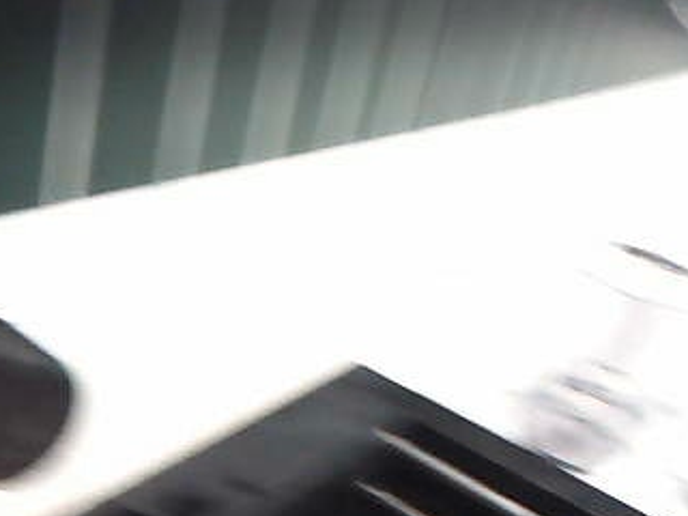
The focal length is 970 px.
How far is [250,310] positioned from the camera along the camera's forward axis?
556 millimetres

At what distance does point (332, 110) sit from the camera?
648mm

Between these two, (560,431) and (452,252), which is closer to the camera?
(560,431)

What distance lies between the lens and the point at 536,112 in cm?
95.8

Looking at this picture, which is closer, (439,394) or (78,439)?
(78,439)

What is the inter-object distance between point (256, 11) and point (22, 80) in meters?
0.154

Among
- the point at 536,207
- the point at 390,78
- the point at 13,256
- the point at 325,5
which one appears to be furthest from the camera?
the point at 536,207

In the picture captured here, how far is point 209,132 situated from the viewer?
0.553 meters

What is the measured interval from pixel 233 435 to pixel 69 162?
0.500 ft

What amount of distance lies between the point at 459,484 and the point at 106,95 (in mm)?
247

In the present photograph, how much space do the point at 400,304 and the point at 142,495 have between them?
27.0cm

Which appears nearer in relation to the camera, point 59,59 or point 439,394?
point 59,59

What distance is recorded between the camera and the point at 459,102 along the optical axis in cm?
81.0

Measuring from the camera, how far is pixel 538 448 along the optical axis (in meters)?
0.490

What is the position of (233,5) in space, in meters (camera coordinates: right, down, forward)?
(-0.056, -0.130, 0.526)

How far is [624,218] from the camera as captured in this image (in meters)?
0.901

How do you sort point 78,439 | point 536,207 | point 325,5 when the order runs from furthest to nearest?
point 536,207
point 325,5
point 78,439

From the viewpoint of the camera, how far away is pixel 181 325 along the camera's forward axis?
0.521m

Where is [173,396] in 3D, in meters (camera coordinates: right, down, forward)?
(-0.080, 0.065, 0.459)

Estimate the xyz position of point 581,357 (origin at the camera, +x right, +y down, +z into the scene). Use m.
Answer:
(0.149, 0.063, 0.602)

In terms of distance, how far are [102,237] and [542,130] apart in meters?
0.565

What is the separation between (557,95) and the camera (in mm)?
999

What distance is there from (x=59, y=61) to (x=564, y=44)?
0.626 metres
